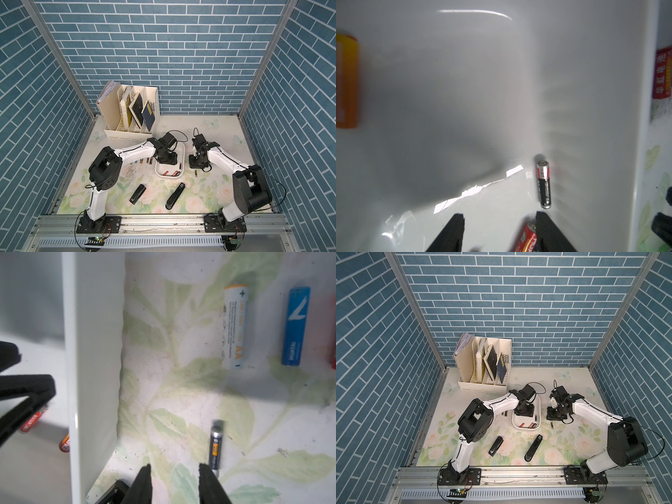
What's the approach distance from the fingertips to the dark blue battery located at 215,448? Answer in cm.

3.5

Is the dark blue battery located at 215,448 sitting left or right of the fingertips?

right

